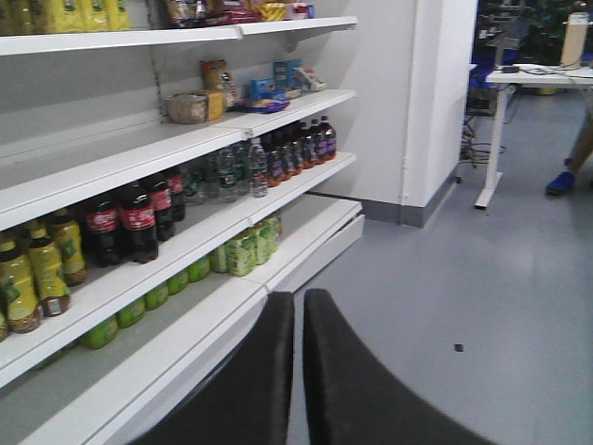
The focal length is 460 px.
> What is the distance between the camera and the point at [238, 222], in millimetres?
1532mm.
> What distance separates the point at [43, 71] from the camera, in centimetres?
121.7cm.
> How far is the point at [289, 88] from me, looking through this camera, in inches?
79.6in.
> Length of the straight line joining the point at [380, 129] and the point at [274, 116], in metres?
0.915m.
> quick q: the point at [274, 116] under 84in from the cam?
Yes.
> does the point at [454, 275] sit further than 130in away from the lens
No.
